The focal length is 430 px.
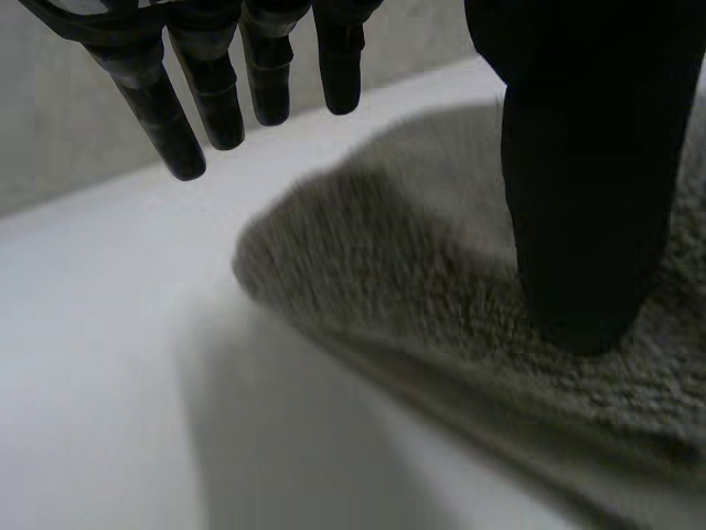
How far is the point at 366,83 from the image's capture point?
29.70 inches

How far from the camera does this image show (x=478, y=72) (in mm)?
797

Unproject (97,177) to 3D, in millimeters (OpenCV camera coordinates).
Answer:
(-367, -131, 614)

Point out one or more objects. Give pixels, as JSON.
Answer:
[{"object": "towel", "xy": [419, 287]}]

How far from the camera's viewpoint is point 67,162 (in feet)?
1.95

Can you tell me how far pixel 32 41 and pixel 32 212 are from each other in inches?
8.61

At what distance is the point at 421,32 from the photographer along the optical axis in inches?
30.50

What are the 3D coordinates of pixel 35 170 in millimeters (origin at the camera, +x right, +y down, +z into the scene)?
(-431, -133, 581)

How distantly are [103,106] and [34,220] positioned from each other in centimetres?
18.2

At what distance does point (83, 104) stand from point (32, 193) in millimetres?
140

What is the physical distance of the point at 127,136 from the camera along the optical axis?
617mm

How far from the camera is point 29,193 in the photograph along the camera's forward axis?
58.4cm

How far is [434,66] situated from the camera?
804 millimetres

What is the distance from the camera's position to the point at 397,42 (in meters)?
0.76

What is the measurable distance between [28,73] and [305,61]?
379 mm
